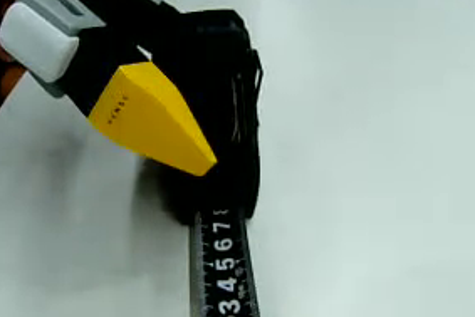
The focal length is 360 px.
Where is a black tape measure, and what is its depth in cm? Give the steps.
Position in the image: (224, 289)
Edge pixels: (195, 304), (255, 296)
Size in pixels = √((255 - 195)² + (304 - 296)²) = 61 px
Physical size ≈ 2.2 cm
Distance = focal length · physical size / size in pixels = 360 · 2.2 / 61 = 13.0 cm
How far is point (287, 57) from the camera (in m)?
0.283
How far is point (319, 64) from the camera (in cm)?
27.5
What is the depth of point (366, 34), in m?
0.318
